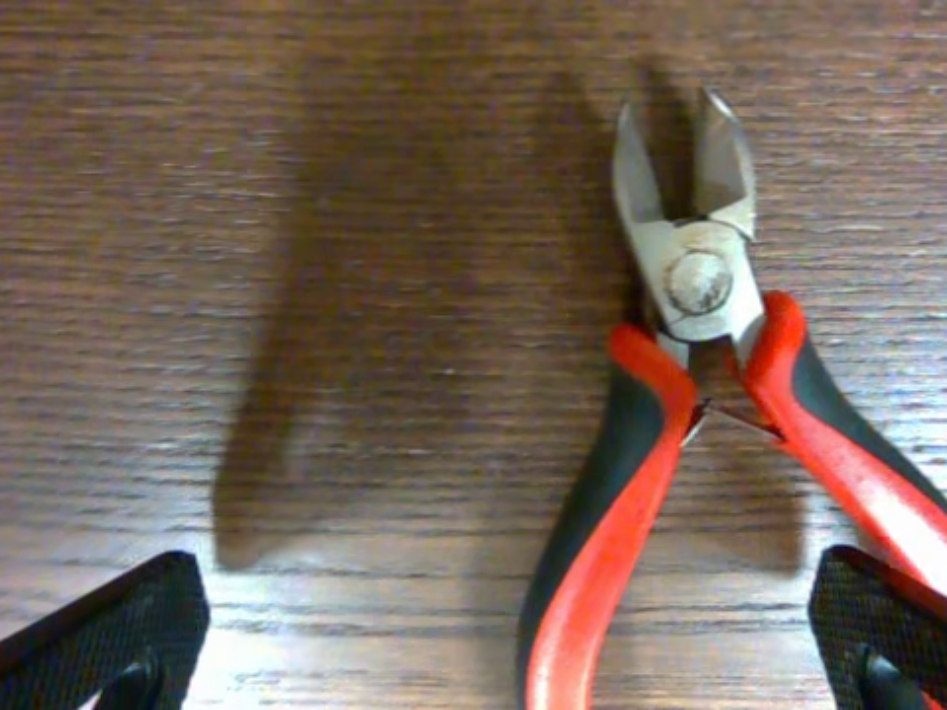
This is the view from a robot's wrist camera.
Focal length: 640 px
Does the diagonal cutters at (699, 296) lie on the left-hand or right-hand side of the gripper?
Right
